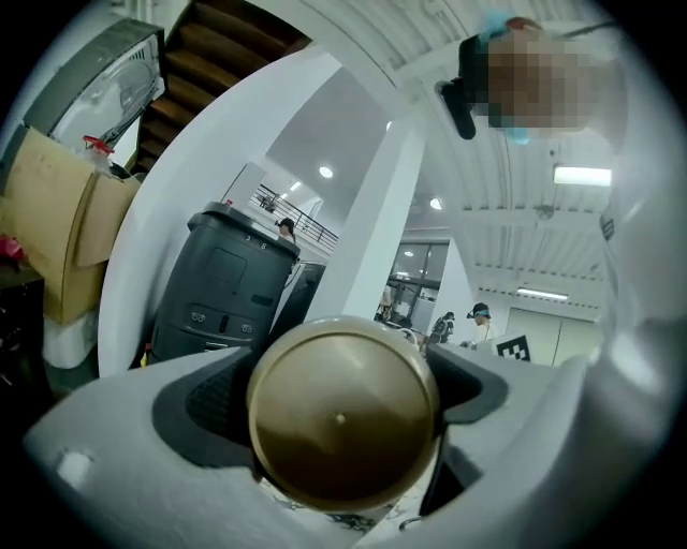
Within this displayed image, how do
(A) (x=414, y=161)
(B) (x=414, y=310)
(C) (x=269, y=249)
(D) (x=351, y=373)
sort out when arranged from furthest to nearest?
(B) (x=414, y=310)
(A) (x=414, y=161)
(C) (x=269, y=249)
(D) (x=351, y=373)

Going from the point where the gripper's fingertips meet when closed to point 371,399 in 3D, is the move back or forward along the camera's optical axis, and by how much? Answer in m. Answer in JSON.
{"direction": "back", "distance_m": 0.038}

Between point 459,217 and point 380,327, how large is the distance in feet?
8.514

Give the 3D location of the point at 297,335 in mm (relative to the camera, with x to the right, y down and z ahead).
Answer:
(-25, 35, 83)

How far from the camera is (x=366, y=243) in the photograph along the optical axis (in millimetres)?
668

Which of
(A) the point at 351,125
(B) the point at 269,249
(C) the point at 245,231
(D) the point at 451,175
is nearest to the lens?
(C) the point at 245,231

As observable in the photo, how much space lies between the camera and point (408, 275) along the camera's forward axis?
19.635 feet

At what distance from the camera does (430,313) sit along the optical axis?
4921 millimetres

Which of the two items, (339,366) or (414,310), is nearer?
(339,366)

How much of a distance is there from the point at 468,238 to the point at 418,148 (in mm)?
2167

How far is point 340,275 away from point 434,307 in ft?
17.552

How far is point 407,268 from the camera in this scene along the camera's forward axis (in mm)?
6125

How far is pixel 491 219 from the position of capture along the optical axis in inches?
67.37

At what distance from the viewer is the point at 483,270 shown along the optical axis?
296.1cm

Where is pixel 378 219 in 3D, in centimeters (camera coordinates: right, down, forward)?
(15.4, -22.6, 68.1)

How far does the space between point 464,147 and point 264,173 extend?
2219mm

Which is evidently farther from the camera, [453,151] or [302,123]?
[302,123]

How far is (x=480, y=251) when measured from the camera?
8.043 ft

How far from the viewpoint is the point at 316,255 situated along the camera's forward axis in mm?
5985

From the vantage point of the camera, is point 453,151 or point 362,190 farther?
point 453,151

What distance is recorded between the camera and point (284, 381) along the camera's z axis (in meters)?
0.076

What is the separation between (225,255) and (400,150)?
1.051 meters

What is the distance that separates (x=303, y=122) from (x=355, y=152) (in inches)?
52.69

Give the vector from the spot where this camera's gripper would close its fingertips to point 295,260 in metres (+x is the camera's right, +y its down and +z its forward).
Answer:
(-0.274, -0.113, 0.775)

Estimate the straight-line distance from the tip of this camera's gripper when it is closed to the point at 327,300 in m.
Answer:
0.606

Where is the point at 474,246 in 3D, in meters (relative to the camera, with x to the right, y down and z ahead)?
(2.352, -0.439, 2.403)

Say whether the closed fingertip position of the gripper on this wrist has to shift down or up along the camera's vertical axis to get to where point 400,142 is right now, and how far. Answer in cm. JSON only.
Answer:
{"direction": "up", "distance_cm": 84.7}
